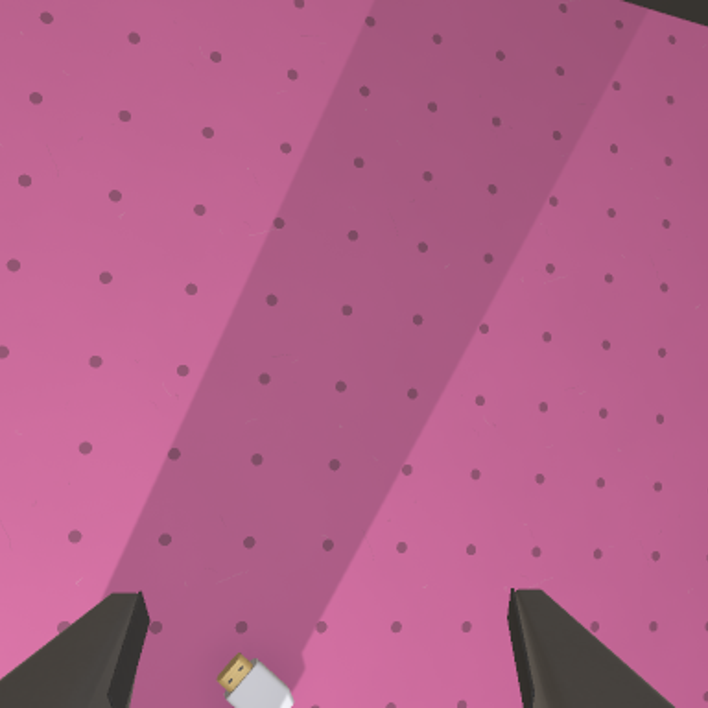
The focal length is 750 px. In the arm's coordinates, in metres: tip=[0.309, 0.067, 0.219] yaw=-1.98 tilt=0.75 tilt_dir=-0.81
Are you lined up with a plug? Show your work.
Plug: pixel (253, 684)
Where the gripper would land if it went straight down: (192, 494)
Gap right in the image ≈ 0.027 m
Gap up in the image ≈ -0.087 m
Image right, in the arm's axes = (cos(yaw), sin(yaw)) = (cos(-1.98), sin(-1.98)) = (-0.398, -0.917)
Image up, in the arm's axes = (-sin(yaw), cos(yaw)) = (0.917, -0.398)
Move = gap right · image right + gap up · image up = 0.027 · (-0.398, -0.917) + (-0.087) · (0.917, -0.398) = (-0.091, 0.010) m
Target = tip + move = (0.309, 0.067) + (-0.091, 0.010) = (0.218, 0.077) m
Length of the move = √((-0.091)² + 0.010²) = 0.092 m
Lined up (within 0.02 m)? 0.092 ≥ 0.02, so no
